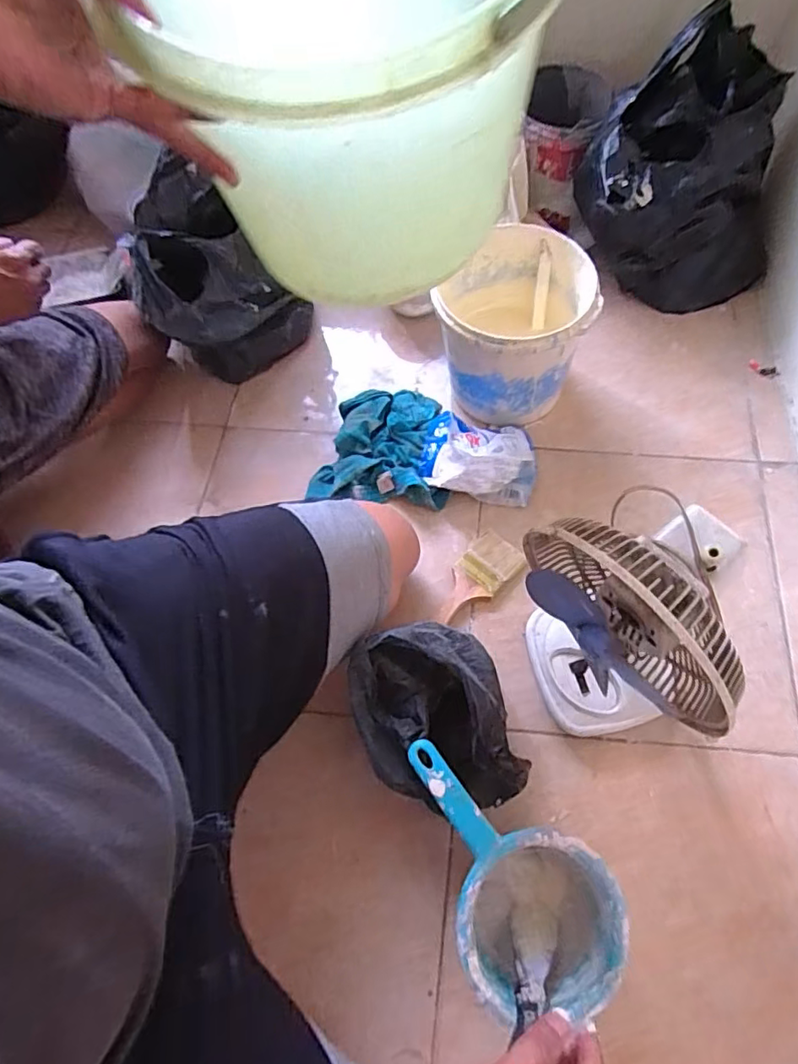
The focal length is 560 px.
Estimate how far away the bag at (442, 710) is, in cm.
61.1
